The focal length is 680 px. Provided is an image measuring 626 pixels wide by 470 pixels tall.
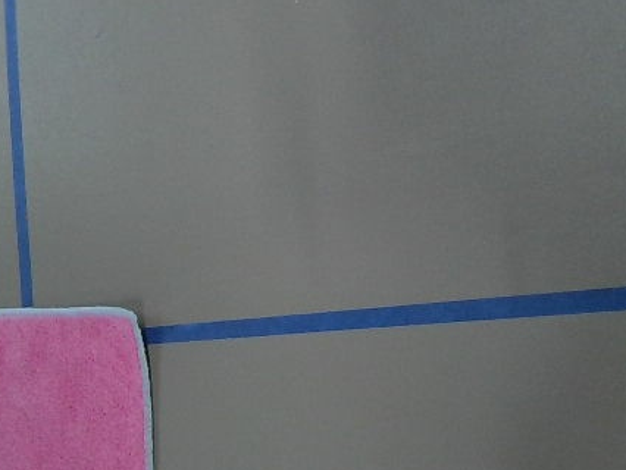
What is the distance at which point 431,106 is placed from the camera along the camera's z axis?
1.081ft

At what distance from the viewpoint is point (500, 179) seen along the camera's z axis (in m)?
0.313

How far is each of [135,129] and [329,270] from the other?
153mm

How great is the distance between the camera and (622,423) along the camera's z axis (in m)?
0.285

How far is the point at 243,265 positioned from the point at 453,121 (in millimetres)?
136

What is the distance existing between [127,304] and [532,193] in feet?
0.793

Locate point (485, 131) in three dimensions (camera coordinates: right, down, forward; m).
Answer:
(0.081, -0.049, 0.317)

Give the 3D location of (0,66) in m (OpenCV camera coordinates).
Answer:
(-0.211, -0.114, 0.465)

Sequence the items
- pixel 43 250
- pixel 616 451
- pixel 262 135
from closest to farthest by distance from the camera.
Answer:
1. pixel 616 451
2. pixel 262 135
3. pixel 43 250

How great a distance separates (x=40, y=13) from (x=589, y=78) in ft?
1.135

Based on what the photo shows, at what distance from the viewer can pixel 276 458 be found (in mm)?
358

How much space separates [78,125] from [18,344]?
0.146 m

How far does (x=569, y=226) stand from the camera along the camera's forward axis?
0.979 ft

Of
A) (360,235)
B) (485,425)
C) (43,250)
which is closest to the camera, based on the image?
(485,425)

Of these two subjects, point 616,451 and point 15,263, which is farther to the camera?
point 15,263

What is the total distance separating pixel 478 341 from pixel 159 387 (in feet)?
0.615

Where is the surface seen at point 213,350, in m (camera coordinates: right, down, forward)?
(-0.055, 0.064, 0.378)

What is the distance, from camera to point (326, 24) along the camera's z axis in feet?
1.171

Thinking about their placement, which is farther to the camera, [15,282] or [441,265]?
[15,282]

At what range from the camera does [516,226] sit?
12.14 inches

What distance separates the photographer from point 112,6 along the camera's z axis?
1.388 ft

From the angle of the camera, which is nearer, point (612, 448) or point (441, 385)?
point (612, 448)

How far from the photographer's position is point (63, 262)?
1.413ft
